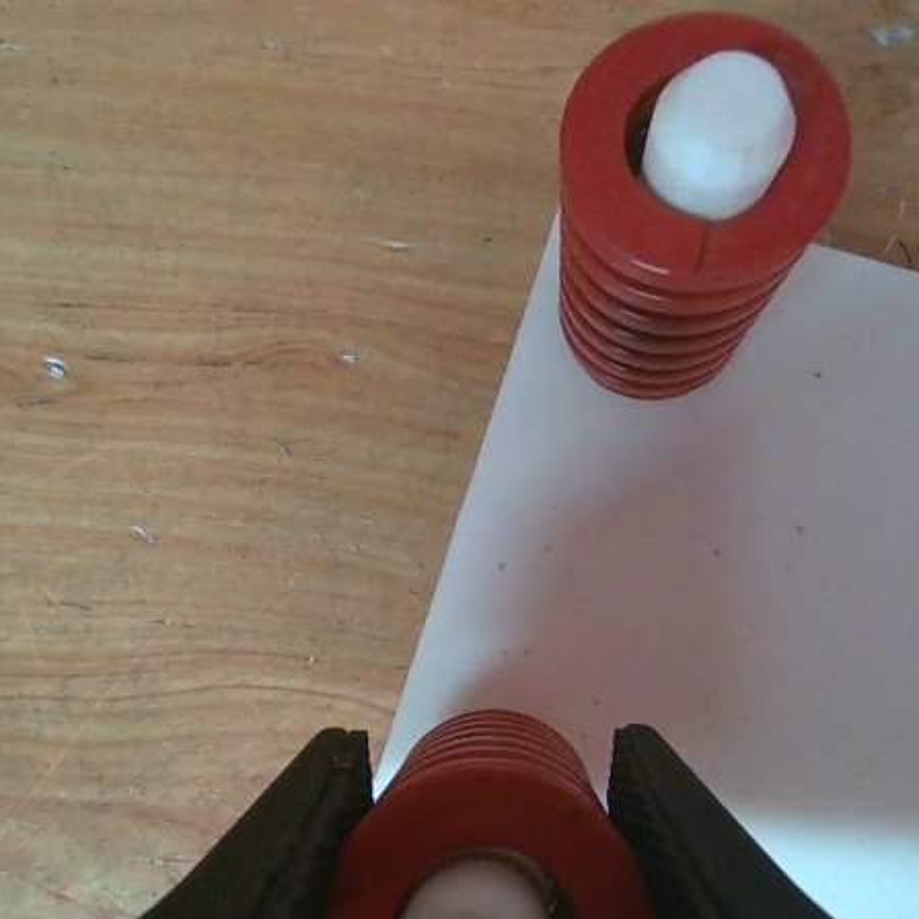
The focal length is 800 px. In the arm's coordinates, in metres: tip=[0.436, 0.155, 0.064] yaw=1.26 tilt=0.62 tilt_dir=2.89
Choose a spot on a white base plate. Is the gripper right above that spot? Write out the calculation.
White base plate: pixel (850, 566)
Spot straight below the gripper: (492, 764)
Error right in the image ≈ 0.055 m
Error up in the image ≈ 0.025 m
Image right, in the arm's axes = (cos(yaw), sin(yaw)) = (cos(1.26), sin(1.26)) = (0.306, 0.952)
Image up, in the arm's axes = (-sin(yaw), cos(yaw)) = (-0.952, 0.306)
Move = error right × image right + error up × image up = 0.055 × (0.306, 0.952) + 0.025 × (-0.952, 0.306) = (-0.007, 0.060) m
Target = tip + move = (0.436, 0.155) + (-0.007, 0.060) = (0.429, 0.215) m
Length of the move = √((-0.007)² + 0.060²) = 0.060 m
Lined up (within 0.02 m)? 0.060 ≥ 0.02, so no
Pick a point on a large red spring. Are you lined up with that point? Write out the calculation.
Large red spring: pixel (667, 286)
Spot straight below the gripper: (492, 764)
Error right in the image ≈ 0.020 m
Error up in the image ≈ 0.053 m
Image right, in the arm's axes = (cos(yaw), sin(yaw)) = (cos(1.26), sin(1.26)) = (0.306, 0.952)
Image up, in the arm's axes = (-sin(yaw), cos(yaw)) = (-0.952, 0.306)
Move = error right × image right + error up × image up = 0.020 × (0.306, 0.952) + 0.053 × (-0.952, 0.306) = (-0.044, 0.035) m
Target = tip + move = (0.436, 0.155) + (-0.044, 0.035) = (0.392, 0.190) m
Length of the move = √((-0.044)² + 0.035²) = 0.056 m
Lined up (within 0.02 m)? 0.056 ≥ 0.02, so no
